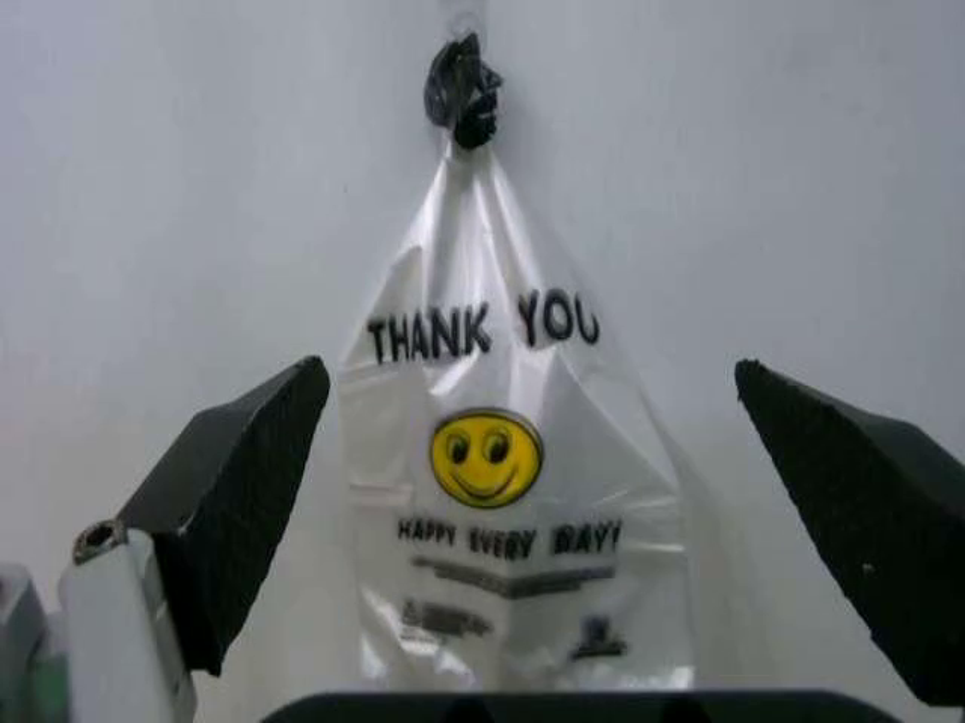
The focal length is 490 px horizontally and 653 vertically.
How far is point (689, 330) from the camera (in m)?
0.413
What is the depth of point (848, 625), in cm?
40.4
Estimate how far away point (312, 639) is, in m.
0.541
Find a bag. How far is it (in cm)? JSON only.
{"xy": [520, 550], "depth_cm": 40.5}
